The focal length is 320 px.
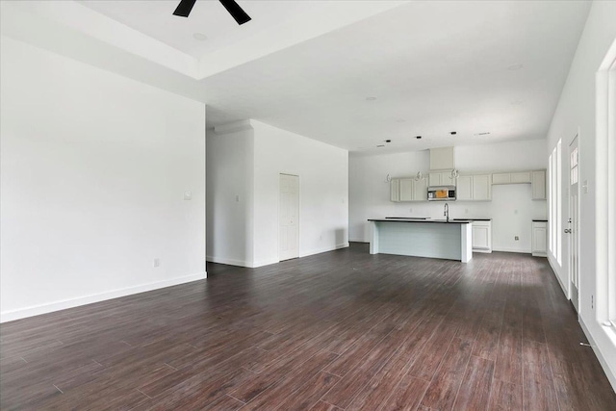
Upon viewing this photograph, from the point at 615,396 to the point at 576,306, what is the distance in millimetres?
2022

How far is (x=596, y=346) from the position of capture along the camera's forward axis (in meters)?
2.64

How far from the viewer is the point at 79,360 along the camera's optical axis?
2.59 metres

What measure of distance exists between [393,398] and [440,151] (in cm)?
846

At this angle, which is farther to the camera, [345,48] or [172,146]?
[172,146]

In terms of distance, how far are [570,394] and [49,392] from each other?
3.42 m

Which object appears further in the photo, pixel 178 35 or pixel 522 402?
pixel 178 35

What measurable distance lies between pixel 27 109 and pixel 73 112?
1.47ft

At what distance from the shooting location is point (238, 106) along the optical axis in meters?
5.61

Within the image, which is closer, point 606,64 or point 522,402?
point 522,402

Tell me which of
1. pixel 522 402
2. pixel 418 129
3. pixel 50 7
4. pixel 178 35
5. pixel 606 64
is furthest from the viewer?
pixel 418 129

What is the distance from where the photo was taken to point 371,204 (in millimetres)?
10898

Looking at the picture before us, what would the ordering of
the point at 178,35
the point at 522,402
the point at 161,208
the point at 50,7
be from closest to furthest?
1. the point at 522,402
2. the point at 50,7
3. the point at 178,35
4. the point at 161,208

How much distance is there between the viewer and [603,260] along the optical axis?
256 centimetres

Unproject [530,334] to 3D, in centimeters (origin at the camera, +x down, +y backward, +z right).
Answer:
(124, -309, 214)

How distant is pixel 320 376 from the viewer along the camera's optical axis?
7.60 feet

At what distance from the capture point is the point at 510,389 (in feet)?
7.04

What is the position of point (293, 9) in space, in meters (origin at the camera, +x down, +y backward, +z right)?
(-2.03, -3.32, -0.15)

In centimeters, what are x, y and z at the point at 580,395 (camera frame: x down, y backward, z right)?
(123, -208, 176)

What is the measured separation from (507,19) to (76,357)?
4819mm

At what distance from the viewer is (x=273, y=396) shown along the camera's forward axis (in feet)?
6.81

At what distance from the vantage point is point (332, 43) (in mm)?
3467

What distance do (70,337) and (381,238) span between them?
21.7 ft
